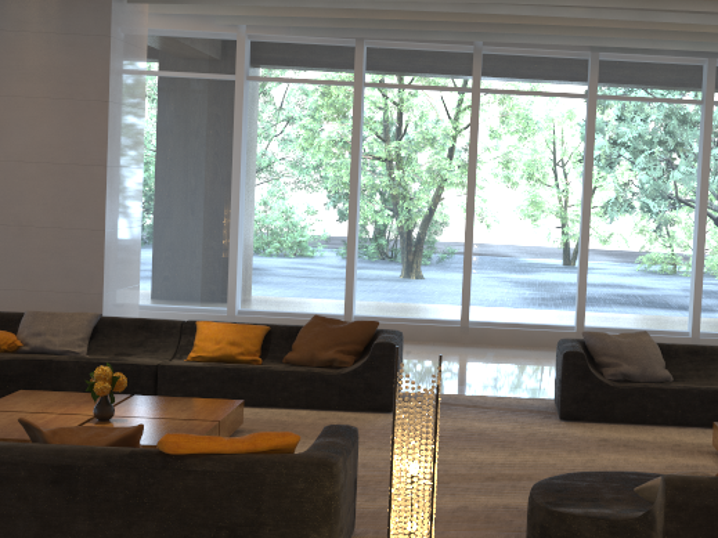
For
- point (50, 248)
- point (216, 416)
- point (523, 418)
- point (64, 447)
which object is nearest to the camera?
point (64, 447)

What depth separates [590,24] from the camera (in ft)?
43.2

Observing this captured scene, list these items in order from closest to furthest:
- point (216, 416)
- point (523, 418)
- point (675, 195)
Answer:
point (216, 416)
point (523, 418)
point (675, 195)

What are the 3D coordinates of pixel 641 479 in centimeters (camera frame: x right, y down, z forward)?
(151, 113, 644)

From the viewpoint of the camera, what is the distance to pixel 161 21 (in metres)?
14.7

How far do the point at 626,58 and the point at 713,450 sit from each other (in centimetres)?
670

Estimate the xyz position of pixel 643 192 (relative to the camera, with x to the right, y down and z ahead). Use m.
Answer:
(3.40, -0.91, 14.39)

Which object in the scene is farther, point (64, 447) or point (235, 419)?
point (235, 419)

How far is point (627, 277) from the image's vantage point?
14483mm

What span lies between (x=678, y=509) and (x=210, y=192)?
10.3 m

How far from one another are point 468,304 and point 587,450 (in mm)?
5907

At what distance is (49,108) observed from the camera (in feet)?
40.5

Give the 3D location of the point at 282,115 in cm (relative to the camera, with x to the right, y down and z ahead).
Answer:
(-89, -182, 1480)

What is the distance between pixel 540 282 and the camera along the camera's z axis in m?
14.6

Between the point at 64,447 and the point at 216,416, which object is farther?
the point at 216,416

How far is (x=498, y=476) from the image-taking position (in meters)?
7.79

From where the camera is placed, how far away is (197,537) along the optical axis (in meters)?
5.61

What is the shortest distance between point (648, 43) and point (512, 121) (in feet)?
6.31

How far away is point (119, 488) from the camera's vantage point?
5636 millimetres

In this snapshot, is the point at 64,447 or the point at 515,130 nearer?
the point at 64,447

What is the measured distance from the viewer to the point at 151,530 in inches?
222

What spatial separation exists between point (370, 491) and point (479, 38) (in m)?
7.69

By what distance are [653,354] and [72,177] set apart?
233 inches
